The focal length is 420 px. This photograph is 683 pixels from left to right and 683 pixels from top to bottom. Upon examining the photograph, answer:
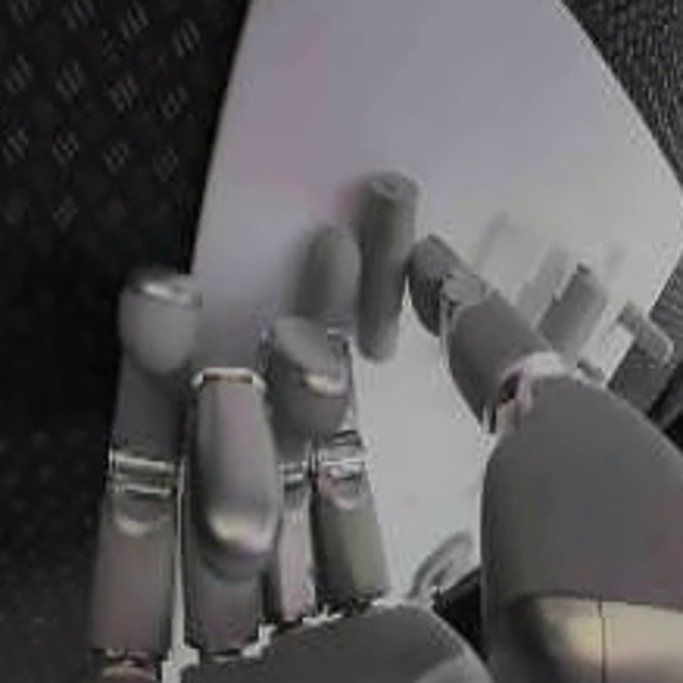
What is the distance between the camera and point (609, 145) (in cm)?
16.3

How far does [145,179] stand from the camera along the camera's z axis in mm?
94

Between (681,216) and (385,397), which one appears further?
(681,216)

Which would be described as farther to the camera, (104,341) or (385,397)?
(385,397)

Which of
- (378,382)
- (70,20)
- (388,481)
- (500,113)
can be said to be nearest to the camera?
(70,20)

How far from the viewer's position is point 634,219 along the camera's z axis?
211 millimetres

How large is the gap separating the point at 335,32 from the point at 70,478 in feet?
0.44

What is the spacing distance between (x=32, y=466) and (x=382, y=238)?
0.413ft

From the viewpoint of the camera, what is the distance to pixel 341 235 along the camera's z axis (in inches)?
4.86

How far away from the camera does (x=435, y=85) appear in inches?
4.45

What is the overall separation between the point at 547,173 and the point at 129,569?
0.18 m

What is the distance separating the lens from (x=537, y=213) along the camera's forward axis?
164 mm

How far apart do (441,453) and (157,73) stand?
0.20m

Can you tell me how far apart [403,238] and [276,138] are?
4.6 centimetres

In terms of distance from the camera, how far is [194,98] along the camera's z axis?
90mm

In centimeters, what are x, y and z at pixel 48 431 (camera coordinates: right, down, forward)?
(-9.1, 2.1, 11.1)

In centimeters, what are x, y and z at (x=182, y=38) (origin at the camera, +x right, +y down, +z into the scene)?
(-3.7, -5.4, 8.2)

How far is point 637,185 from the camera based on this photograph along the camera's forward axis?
0.19 meters

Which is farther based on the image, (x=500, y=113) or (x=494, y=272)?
(x=494, y=272)

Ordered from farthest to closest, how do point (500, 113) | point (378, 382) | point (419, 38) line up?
point (378, 382), point (500, 113), point (419, 38)

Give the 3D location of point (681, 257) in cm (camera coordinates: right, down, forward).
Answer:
(30.9, -6.7, 30.0)

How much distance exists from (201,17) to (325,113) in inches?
1.47

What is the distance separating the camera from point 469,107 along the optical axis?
122mm
